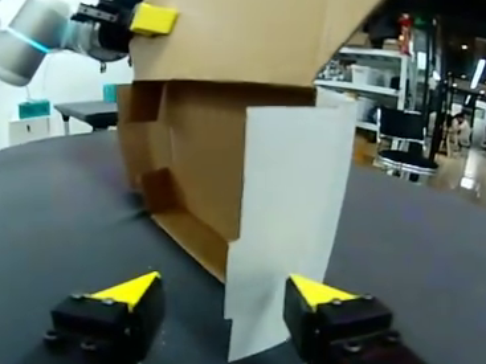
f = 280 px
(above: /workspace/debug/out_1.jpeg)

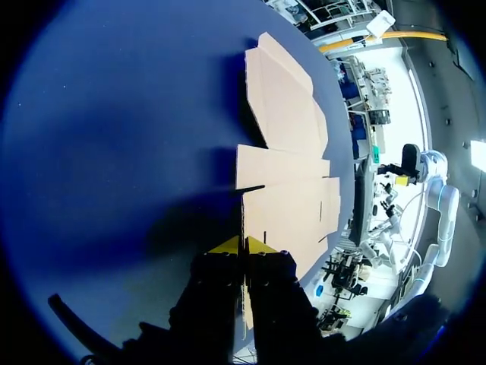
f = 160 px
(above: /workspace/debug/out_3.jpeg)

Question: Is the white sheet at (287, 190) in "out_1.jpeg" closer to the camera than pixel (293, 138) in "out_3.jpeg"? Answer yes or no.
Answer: Yes.

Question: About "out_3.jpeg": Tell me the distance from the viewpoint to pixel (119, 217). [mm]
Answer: 84

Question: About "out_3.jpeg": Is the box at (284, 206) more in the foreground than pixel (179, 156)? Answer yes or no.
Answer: No.

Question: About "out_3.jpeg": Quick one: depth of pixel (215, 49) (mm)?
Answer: 133

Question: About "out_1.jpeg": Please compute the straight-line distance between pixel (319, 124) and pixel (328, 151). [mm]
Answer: 15

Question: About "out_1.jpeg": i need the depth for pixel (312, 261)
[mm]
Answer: 138

